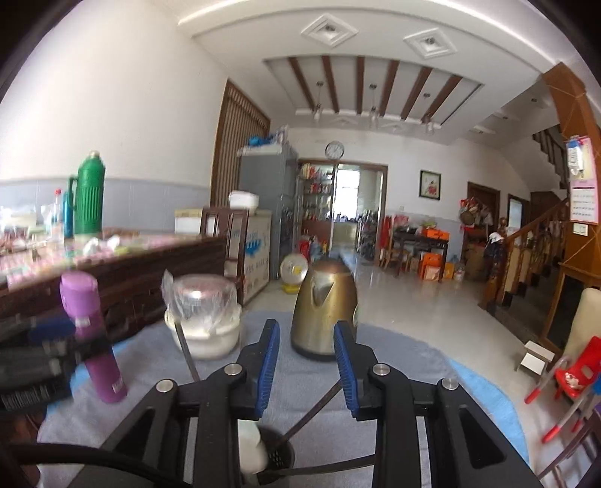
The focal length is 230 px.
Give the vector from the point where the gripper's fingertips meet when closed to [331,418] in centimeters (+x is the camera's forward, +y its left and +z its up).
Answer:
(18.3, -4.3, -21.2)

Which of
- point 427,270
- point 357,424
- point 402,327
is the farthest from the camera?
point 427,270

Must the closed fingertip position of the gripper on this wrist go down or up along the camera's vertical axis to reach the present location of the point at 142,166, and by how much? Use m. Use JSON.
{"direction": "up", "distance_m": 0.776}

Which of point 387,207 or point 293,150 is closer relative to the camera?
point 293,150

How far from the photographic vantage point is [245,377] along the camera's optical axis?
7.4cm

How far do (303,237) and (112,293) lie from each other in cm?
395.8

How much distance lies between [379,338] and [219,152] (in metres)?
2.581

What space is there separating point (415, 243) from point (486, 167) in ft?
8.337

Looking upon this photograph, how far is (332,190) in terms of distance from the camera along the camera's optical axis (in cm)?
440.8

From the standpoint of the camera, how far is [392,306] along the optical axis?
239.1 centimetres

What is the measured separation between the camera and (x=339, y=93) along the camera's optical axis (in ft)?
8.766

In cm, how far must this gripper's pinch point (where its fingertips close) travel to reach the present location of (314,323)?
34.7

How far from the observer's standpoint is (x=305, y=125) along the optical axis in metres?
3.958

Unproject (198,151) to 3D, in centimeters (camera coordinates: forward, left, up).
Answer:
(195.1, 105.9, 114.8)

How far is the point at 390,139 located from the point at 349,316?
14.863ft

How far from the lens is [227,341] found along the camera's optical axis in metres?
0.445

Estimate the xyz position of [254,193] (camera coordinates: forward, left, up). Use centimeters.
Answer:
(281.3, 63.9, 91.9)

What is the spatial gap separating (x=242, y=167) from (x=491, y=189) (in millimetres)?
4891

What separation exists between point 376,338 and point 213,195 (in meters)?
2.364

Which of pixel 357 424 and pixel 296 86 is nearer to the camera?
pixel 357 424

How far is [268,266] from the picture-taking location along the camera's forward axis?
2.712m

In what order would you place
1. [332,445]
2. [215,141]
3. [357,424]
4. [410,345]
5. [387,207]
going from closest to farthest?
[332,445] < [357,424] < [410,345] < [215,141] < [387,207]

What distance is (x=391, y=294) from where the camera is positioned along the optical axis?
277.4 cm

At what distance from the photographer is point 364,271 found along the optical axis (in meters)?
3.816

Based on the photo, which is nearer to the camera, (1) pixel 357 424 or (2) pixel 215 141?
(1) pixel 357 424

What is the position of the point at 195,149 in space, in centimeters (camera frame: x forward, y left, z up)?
(189.7, 107.2, 113.7)

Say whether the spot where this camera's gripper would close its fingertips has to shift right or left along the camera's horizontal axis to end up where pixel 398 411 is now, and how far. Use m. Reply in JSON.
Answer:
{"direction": "right", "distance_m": 0.027}
